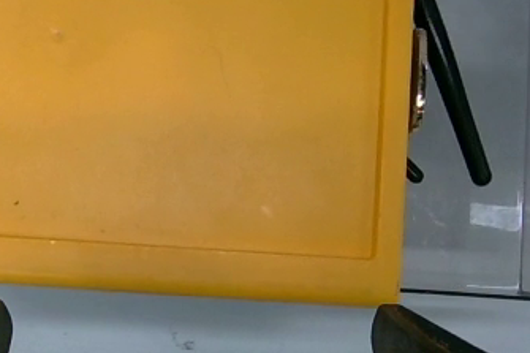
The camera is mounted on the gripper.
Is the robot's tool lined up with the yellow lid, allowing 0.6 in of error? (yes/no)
No

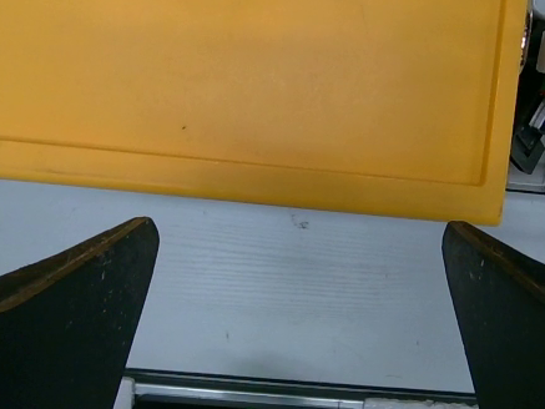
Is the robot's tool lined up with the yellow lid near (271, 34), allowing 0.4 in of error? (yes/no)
No

